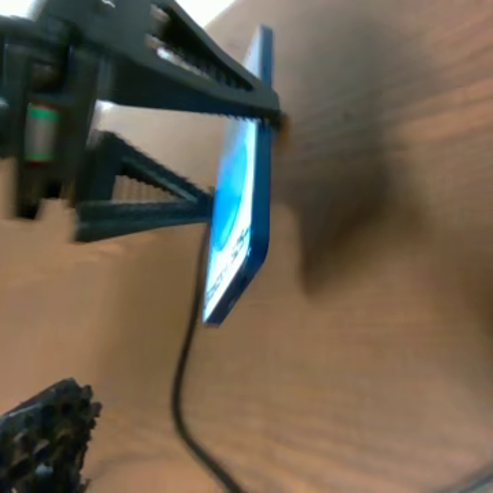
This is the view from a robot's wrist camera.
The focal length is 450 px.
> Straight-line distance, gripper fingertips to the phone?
4.0 in
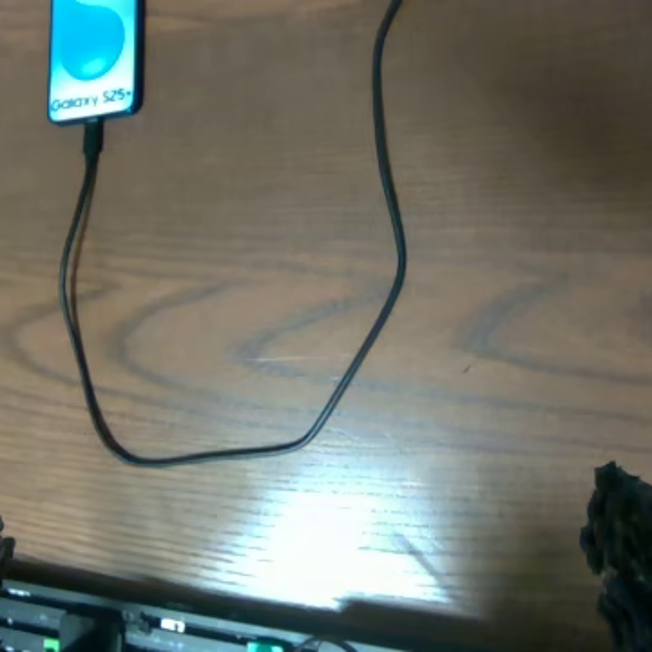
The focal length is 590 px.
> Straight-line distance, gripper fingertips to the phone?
15.9 in
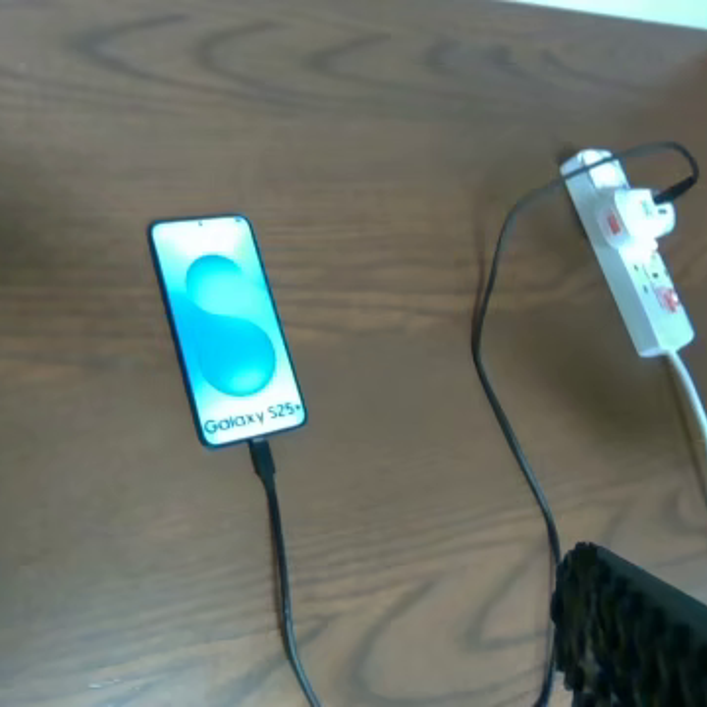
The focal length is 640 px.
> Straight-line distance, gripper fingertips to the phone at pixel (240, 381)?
12.7 in
